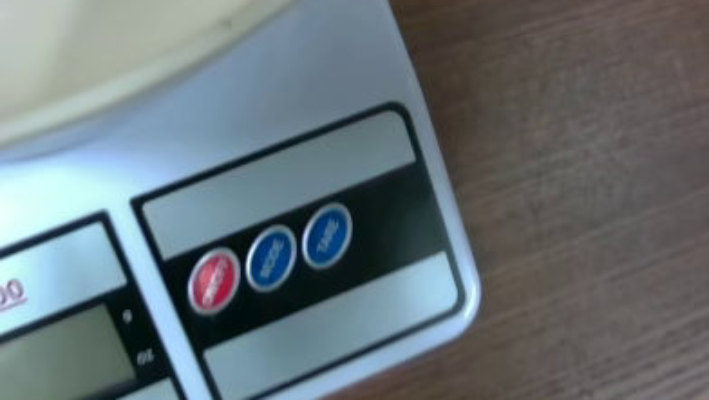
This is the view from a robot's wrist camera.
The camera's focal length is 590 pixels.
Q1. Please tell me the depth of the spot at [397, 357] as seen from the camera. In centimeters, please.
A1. The depth of the spot at [397, 357] is 14.8 cm.

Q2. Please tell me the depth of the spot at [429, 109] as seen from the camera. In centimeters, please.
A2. The depth of the spot at [429, 109] is 17.2 cm.

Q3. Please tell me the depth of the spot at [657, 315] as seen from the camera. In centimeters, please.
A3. The depth of the spot at [657, 315] is 18.7 cm.

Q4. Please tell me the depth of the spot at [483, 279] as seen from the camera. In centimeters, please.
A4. The depth of the spot at [483, 279] is 17.3 cm.

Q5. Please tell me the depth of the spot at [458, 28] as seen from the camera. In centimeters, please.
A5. The depth of the spot at [458, 28] is 17.5 cm.

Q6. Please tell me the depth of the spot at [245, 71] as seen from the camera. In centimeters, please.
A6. The depth of the spot at [245, 71] is 13.4 cm.

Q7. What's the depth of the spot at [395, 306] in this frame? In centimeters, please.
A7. The range from the camera to the spot at [395, 306] is 14.6 cm.

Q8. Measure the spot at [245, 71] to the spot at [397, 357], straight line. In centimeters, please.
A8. Measured in 3D, the distance from the spot at [245, 71] to the spot at [397, 357] is 7.9 cm.

